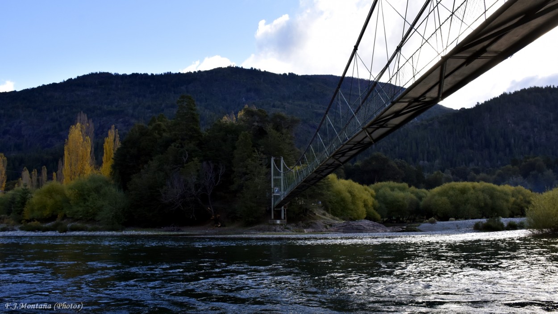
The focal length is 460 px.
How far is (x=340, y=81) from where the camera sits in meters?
19.9

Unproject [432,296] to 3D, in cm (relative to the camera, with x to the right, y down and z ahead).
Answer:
(290, 264, 866)

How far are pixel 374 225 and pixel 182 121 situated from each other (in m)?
25.0

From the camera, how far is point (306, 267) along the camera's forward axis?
1391 centimetres

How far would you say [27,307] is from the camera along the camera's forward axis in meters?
8.10

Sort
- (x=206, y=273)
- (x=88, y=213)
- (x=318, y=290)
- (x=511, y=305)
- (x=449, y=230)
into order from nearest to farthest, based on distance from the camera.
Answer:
(x=511, y=305), (x=318, y=290), (x=206, y=273), (x=449, y=230), (x=88, y=213)

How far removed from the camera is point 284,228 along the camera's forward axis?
42094mm

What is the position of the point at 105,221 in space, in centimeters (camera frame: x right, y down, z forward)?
(-1788, 666, 4712)

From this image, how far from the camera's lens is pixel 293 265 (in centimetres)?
1441

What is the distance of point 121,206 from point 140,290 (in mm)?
40546

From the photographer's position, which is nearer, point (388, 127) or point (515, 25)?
point (515, 25)

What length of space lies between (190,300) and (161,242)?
20423 millimetres

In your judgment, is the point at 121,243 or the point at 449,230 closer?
the point at 121,243

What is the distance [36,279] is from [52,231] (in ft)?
125

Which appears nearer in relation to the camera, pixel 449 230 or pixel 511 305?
pixel 511 305

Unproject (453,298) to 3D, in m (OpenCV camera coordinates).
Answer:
(3.21, 2.61, 8.45)

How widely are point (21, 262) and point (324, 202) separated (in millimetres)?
34830

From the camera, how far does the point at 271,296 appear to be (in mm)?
9031

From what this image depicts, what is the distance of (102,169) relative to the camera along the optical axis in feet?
203

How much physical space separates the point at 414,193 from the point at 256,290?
6125 cm

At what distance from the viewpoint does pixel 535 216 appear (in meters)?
26.6

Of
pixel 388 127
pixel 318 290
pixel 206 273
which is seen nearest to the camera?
pixel 318 290

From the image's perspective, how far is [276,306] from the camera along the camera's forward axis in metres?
8.05
